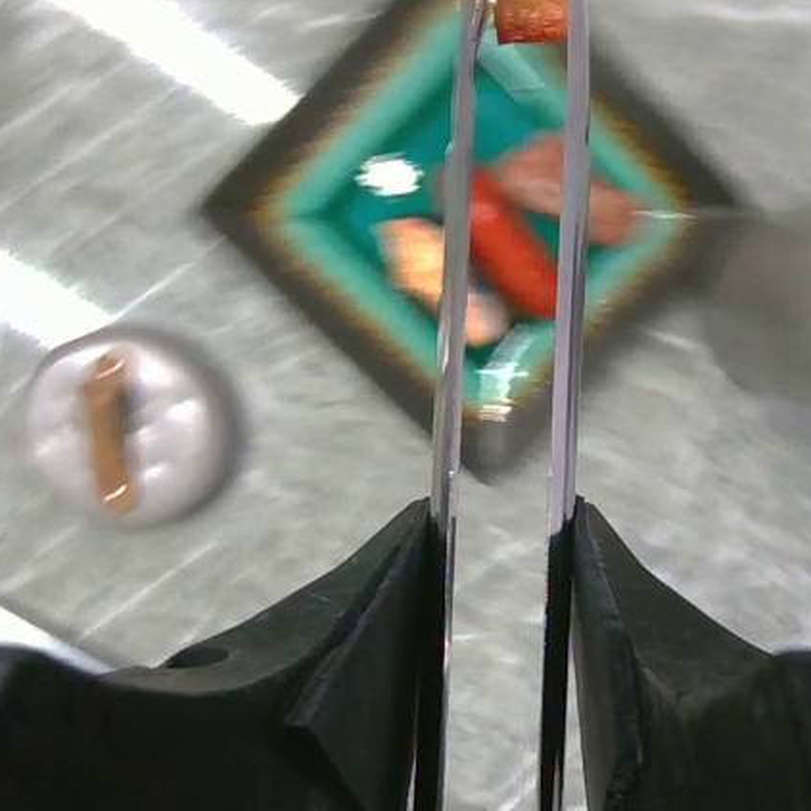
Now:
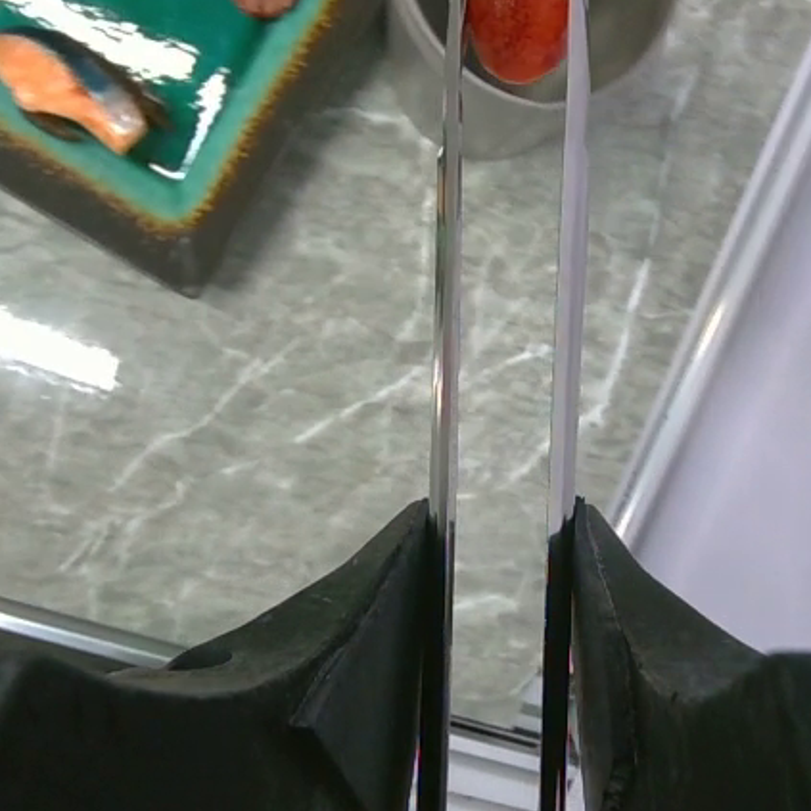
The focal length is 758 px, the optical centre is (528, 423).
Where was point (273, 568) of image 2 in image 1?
[479, 738]
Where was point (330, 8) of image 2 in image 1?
[671, 250]
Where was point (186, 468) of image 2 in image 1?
hidden
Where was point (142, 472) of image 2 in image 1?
hidden
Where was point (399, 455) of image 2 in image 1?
hidden
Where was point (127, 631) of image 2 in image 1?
hidden
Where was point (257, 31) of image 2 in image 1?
[599, 256]
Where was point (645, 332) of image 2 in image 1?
out of view
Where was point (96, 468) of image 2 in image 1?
hidden
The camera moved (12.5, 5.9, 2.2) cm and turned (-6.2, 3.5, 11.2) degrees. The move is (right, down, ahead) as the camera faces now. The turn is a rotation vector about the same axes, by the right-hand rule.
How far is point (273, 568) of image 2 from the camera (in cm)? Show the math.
In image 1: (479, 738)
Lens distortion: small
Without the rotation = (479, 738) rotated by (6.2, -3.5, -11.2) degrees = (488, 655)
Disparity in x = 488 - 273 = 215 px
Pixels from centre = 488 - 528 = -40 px
Depth = (focal length * move right - pixels from centre * move ahead) / disparity = (758 * 12.5 - (-40) * 2.2) / 215 = (9475 - (-88)) / 215 = 9563 / 215 = 44.5 cm
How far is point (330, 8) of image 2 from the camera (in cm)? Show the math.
In image 1: (671, 250)
Lens distortion: small
Without the rotation = (671, 250) rotated by (6.2, -3.5, -11.2) degrees = (583, 143)
Disparity in x = 583 - 330 = 253 px
Pixels from centre = 583 - 528 = 55 px
Depth = (focal length * move right - pixels from centre * move ahead) / disparity = (758 * 12.5 - 55 * 2.2) / 253 = (9475 - 121) / 253 = 9354 / 253 = 37.0 cm
